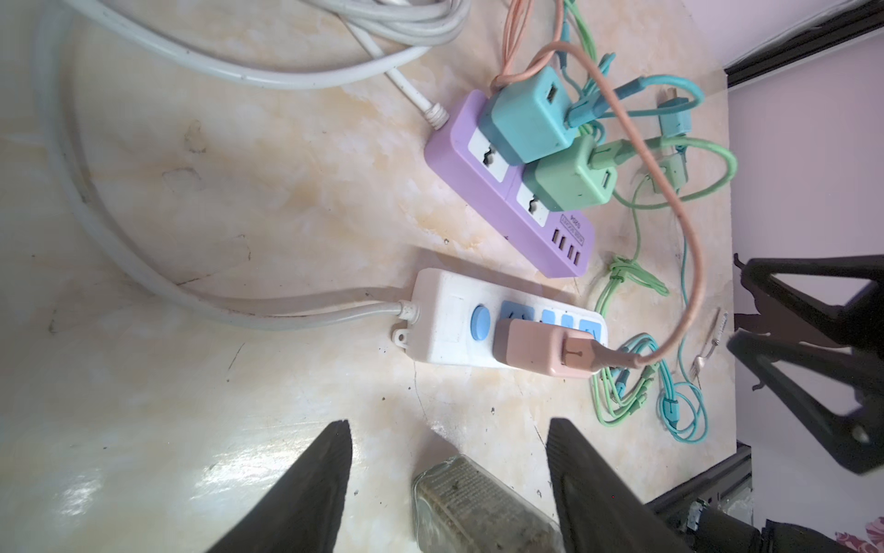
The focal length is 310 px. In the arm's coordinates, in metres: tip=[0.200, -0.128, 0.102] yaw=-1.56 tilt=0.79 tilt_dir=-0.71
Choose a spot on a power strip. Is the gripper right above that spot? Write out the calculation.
Power strip: pixel (554, 237)
Spot straight below the gripper: (348, 374)
Error right in the image ~ 0.153 m
Error up in the image ~ 0.084 m
Image right, in the arm's axes = (cos(yaw), sin(yaw)) = (cos(-1.56), sin(-1.56)) = (0.011, -1.000)
Image up, in the arm's axes = (-sin(yaw), cos(yaw)) = (1.000, 0.011)
Move = error right * image right + error up * image up = 0.153 * (0.011, -1.000) + 0.084 * (1.000, 0.011) = (0.086, -0.152) m
Goal = tip + move = (0.200, -0.128) + (0.086, -0.152) = (0.286, -0.280) m
Distance to move = sqrt(0.086**2 + (-0.152)**2) = 0.175 m
Lined up (within 0.02 m)? 0.175 >= 0.02, so no
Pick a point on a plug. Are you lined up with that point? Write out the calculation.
Plug: pixel (523, 125)
Spot straight below the gripper: (348, 374)
Error right in the image ~ 0.079 m
Error up in the image ~ 0.133 m
Image right, in the arm's axes = (cos(yaw), sin(yaw)) = (cos(-1.56), sin(-1.56)) = (0.011, -1.000)
Image up, in the arm's axes = (-sin(yaw), cos(yaw)) = (1.000, 0.011)
Move = error right * image right + error up * image up = 0.079 * (0.011, -1.000) + 0.133 * (1.000, 0.011) = (0.134, -0.078) m
Goal = tip + move = (0.200, -0.128) + (0.134, -0.078) = (0.334, -0.206) m
Distance to move = sqrt(0.134**2 + (-0.078)**2) = 0.155 m
Lined up (within 0.02 m)? 0.155 >= 0.02, so no
